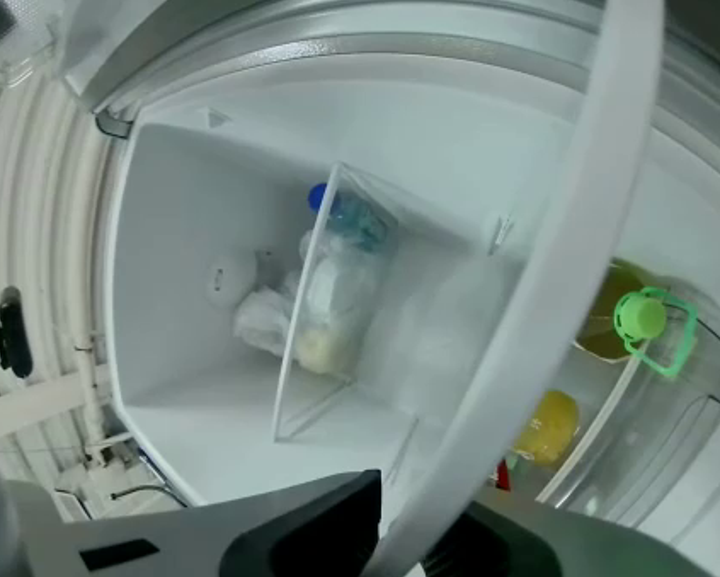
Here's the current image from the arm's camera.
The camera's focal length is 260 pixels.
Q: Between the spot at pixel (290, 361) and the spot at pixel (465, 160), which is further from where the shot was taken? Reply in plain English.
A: In this photo, of the spot at pixel (465, 160) and the spot at pixel (290, 361), the more distant one is the spot at pixel (290, 361).
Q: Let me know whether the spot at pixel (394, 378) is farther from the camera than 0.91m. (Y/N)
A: N.
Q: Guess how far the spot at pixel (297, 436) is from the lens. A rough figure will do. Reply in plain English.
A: The distance from the camera to the spot at pixel (297, 436) comes out to 0.39m.
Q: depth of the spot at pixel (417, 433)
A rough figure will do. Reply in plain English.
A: The depth of the spot at pixel (417, 433) is 0.47m.
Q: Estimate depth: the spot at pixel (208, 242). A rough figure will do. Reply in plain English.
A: Looking through the camera, the spot at pixel (208, 242) is about 0.41m away.
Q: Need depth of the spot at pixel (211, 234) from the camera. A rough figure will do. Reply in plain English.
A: Looking through the camera, the spot at pixel (211, 234) is about 0.41m away.
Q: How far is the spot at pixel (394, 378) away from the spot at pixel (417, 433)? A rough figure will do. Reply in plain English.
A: The spot at pixel (394, 378) and the spot at pixel (417, 433) are 0.14m apart.
